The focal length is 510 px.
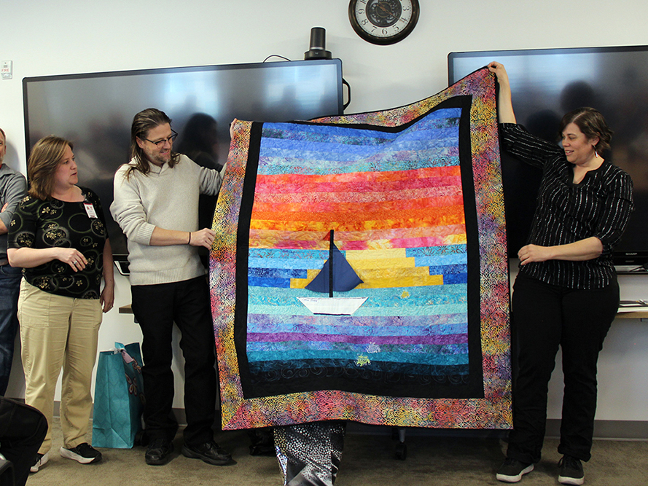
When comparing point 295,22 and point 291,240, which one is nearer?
point 291,240

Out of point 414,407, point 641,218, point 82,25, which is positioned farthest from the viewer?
point 82,25

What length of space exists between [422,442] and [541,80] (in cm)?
178

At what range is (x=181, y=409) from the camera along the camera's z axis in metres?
2.76

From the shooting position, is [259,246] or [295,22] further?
[295,22]

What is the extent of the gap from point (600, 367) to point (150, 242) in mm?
2197

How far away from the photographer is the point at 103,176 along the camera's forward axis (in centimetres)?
270

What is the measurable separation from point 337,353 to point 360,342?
0.33 feet

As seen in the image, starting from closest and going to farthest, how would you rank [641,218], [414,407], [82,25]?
[414,407] → [641,218] → [82,25]

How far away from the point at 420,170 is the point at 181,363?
64.2 inches

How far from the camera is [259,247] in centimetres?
212

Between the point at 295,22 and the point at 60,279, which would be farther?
the point at 295,22

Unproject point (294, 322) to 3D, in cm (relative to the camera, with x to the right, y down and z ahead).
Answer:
(-12, 32, 205)

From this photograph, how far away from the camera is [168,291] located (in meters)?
2.22

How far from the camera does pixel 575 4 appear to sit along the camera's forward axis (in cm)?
244

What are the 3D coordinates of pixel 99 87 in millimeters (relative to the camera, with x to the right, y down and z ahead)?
(-1182, -817, 2673)

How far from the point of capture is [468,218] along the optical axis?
205 centimetres

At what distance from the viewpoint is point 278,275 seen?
82.4 inches

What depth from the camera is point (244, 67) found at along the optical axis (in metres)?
2.53

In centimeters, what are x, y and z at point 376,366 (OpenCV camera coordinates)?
(20, 48, 199)

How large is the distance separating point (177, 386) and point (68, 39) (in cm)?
200

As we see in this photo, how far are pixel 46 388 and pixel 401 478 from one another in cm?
157

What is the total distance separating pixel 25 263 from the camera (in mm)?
2129
